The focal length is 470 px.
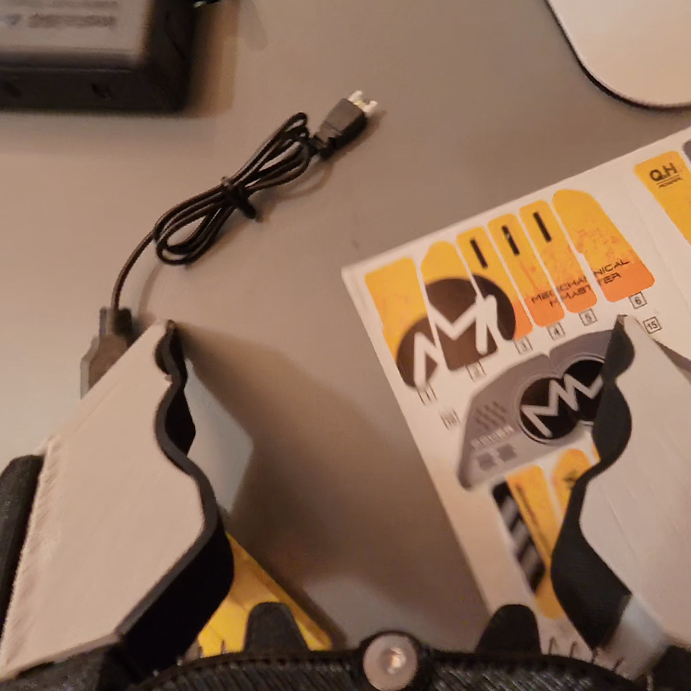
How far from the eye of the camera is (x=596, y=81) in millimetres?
151

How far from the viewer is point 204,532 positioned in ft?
0.234

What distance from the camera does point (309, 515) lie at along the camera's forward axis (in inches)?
5.30

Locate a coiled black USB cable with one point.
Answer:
(227,195)

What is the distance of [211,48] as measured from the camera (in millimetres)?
170

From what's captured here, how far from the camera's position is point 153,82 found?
0.151 metres

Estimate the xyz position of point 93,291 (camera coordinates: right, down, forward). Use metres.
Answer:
(-0.077, -0.016, 0.157)

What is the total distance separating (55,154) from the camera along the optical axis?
0.551ft

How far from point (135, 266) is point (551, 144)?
0.456 ft

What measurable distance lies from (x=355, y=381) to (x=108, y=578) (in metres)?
0.085

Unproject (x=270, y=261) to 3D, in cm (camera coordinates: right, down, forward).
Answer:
(-2.2, -2.6, 15.2)

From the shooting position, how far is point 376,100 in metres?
0.159

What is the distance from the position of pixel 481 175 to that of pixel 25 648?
153mm

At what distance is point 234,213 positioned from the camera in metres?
0.157

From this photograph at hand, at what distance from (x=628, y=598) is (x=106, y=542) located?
7.4cm
